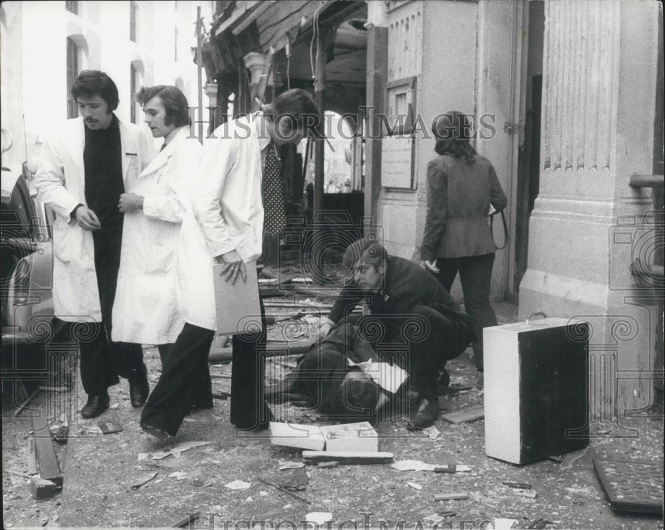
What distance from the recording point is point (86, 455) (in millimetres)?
4184

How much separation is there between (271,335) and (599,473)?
13.5 feet

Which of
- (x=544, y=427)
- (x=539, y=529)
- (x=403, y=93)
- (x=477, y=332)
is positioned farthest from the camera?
(x=403, y=93)

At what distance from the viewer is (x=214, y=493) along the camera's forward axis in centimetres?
361

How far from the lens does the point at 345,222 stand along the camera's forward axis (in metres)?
14.1

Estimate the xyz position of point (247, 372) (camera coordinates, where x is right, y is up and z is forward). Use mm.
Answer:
(-473, -594, 4316)

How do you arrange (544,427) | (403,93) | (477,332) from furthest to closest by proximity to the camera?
1. (403,93)
2. (477,332)
3. (544,427)

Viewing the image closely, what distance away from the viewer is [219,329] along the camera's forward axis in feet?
13.0

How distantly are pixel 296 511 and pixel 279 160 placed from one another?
194cm

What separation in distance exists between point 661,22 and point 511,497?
9.14 ft

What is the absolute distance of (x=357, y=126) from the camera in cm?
1720

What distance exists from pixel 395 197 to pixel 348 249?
123 inches

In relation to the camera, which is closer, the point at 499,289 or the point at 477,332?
the point at 477,332

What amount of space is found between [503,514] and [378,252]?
1.91 metres

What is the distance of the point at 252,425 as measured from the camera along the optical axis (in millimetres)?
4441

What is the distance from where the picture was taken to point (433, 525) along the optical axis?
3279 millimetres

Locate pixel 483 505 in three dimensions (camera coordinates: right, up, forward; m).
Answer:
(0.67, -1.07, 3.49)

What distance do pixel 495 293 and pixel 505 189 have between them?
1007 mm

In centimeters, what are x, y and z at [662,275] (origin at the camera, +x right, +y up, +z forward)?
(191, -6, 452)

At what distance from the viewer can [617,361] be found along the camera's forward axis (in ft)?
15.1

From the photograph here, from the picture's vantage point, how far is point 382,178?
26.7 feet

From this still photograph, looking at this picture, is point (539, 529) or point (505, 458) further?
point (505, 458)
